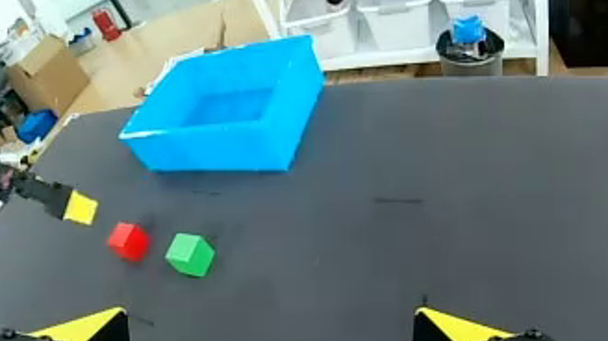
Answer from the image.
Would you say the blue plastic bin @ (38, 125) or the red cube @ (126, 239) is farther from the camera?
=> the blue plastic bin
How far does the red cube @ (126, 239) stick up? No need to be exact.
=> 3 cm
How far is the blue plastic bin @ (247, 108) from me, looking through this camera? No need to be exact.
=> 53 cm
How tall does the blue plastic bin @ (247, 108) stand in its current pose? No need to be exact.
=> 7 cm
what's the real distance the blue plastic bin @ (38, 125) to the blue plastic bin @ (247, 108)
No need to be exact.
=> 324 cm
